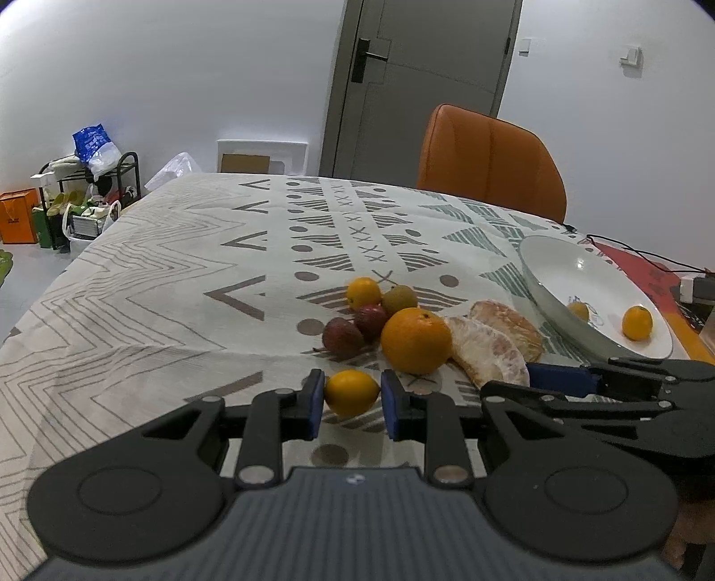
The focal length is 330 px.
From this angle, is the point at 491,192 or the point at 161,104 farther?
the point at 161,104

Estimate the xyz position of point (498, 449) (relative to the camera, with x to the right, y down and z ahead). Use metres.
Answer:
(0.036, 0.038, 0.072)

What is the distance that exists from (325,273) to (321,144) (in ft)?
4.780

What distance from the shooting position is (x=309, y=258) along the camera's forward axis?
10.83 inches

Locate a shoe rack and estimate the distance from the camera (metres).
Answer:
(90, 197), 1.241 metres

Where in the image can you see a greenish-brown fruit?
[399,300]

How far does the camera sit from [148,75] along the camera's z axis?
112.0 cm

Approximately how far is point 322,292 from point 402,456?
0.425ft

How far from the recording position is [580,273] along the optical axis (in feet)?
1.107

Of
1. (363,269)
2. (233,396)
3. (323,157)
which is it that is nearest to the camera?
(233,396)

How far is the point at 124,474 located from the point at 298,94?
1.654m

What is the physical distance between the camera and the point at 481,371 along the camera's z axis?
0.188 metres

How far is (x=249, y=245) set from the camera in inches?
11.11

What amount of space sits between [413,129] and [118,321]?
5.404 feet

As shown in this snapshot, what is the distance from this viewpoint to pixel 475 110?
1.462 metres

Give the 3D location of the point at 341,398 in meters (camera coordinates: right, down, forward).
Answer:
(-0.006, 0.043, 0.139)

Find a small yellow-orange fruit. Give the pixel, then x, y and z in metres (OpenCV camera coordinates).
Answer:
(352,392), at (-0.001, 0.040, 0.139)

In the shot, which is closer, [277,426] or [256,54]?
[277,426]

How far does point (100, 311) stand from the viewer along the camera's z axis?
0.185 meters

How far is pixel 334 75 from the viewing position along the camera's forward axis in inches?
51.36
